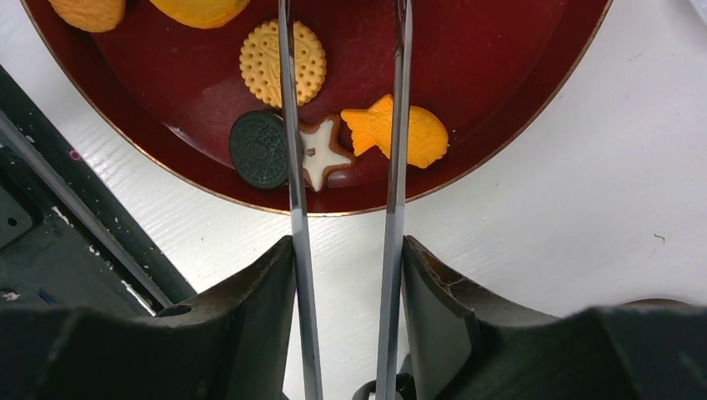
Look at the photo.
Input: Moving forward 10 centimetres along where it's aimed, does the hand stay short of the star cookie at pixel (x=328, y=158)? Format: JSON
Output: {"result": false}
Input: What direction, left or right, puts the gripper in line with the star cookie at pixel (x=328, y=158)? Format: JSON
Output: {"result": "left"}
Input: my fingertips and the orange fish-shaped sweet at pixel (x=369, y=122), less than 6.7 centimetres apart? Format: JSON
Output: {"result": false}
